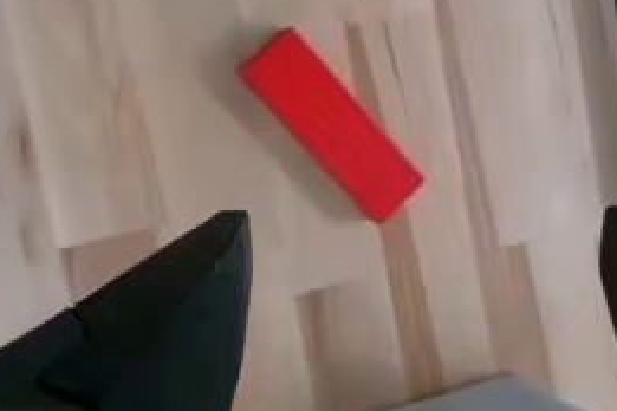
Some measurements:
Operator: Give the true size of the red bar along its longest axis. Answer in mm.
Robot: 93 mm
Operator: What's the red bar's width in mm?
Robot: 30 mm
